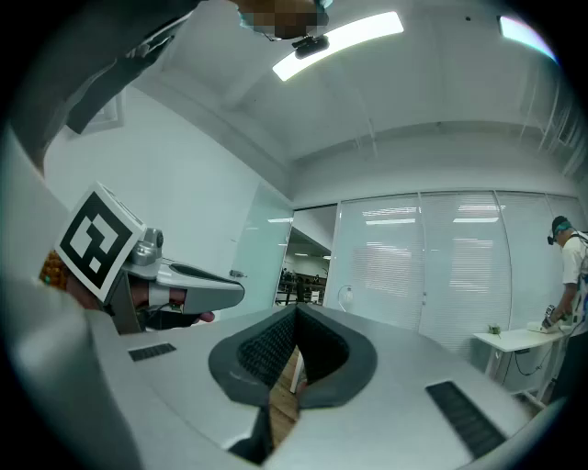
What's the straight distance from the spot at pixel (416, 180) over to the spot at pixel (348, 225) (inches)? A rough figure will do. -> 41 in
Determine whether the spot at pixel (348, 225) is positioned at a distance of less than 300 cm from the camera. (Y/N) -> Y
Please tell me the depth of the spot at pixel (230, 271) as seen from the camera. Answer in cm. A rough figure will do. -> 165 cm
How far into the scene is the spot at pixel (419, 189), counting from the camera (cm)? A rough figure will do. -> 126 cm
